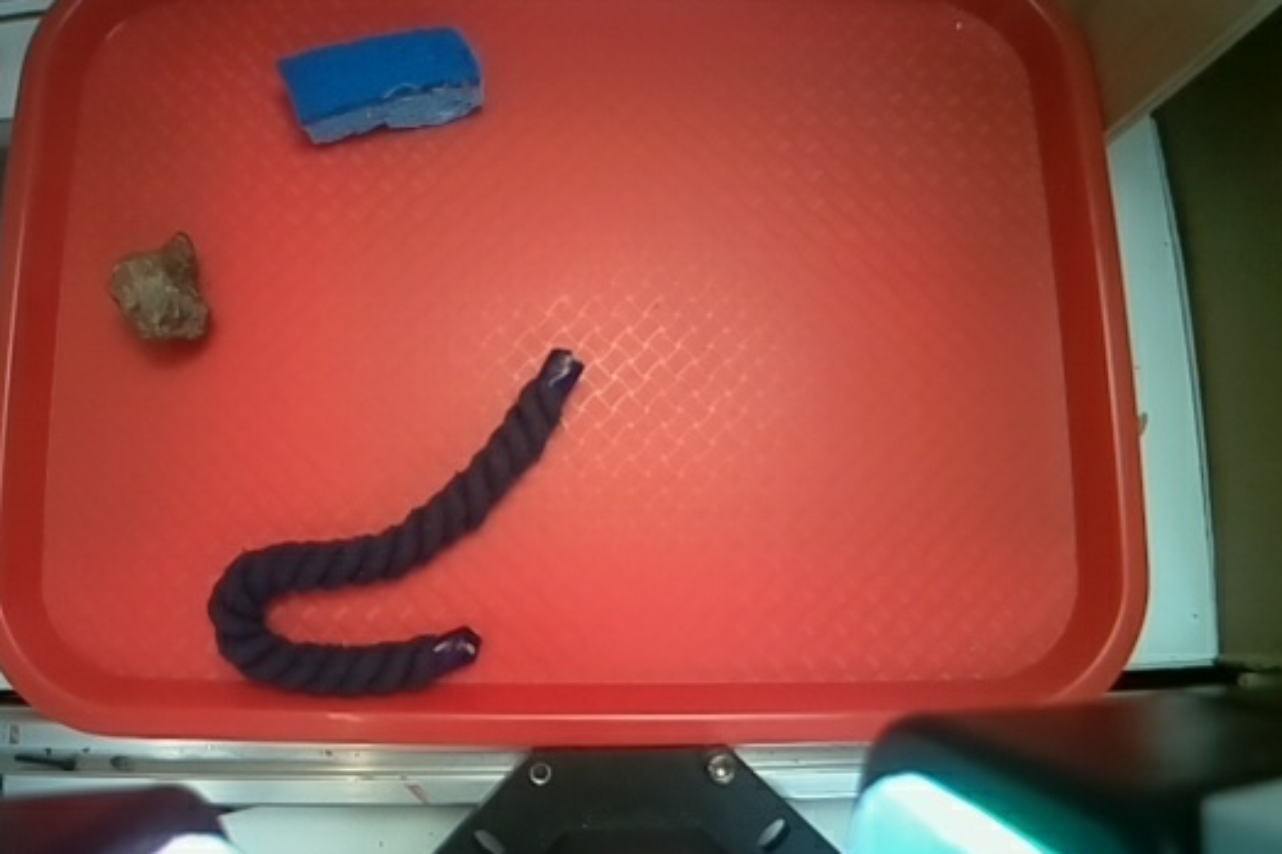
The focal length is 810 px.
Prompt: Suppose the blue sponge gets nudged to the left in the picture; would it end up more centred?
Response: No

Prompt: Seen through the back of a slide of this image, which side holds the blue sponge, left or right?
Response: Right

